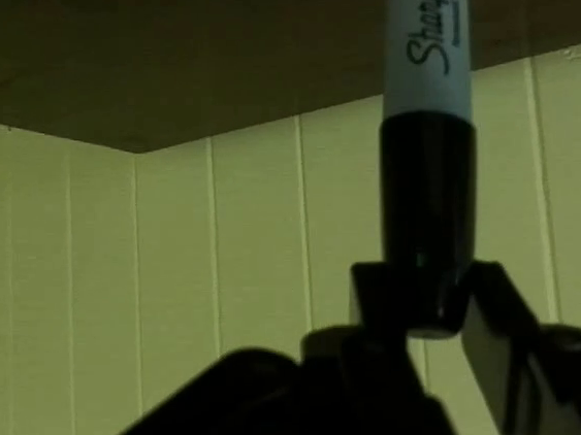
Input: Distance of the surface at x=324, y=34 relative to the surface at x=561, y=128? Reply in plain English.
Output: From the surface at x=561, y=128 to the surface at x=324, y=34 it is 0.145 meters.
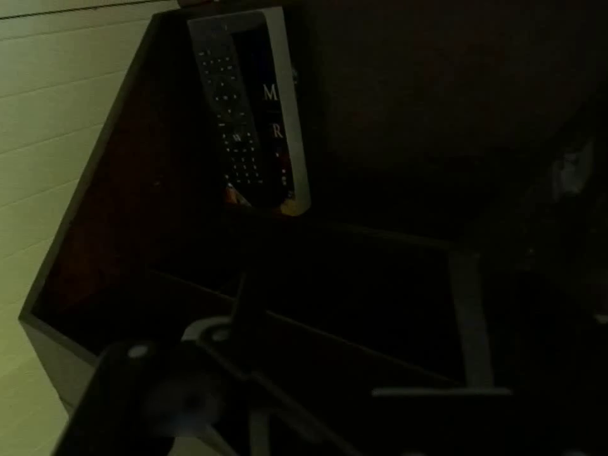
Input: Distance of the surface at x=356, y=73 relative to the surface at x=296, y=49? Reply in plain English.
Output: From the surface at x=296, y=49 to the surface at x=356, y=73 it is 0.066 meters.
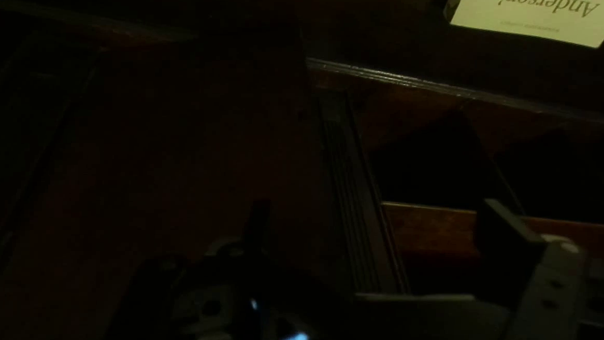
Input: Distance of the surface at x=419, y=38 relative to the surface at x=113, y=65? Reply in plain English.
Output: From the surface at x=113, y=65 to the surface at x=419, y=38 it is 0.239 meters.
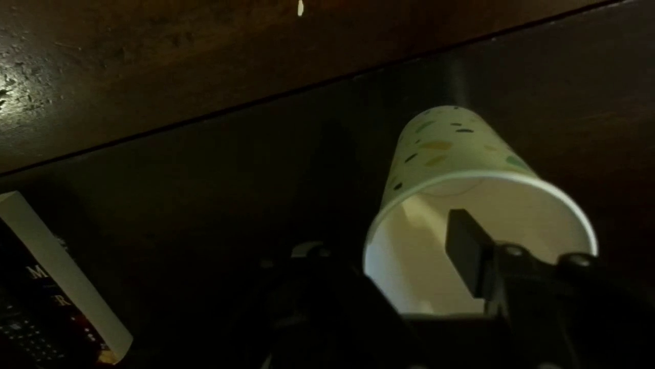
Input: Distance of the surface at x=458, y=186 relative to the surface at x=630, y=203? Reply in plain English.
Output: From the surface at x=630, y=203 to the surface at x=458, y=186 it is 0.110 meters.
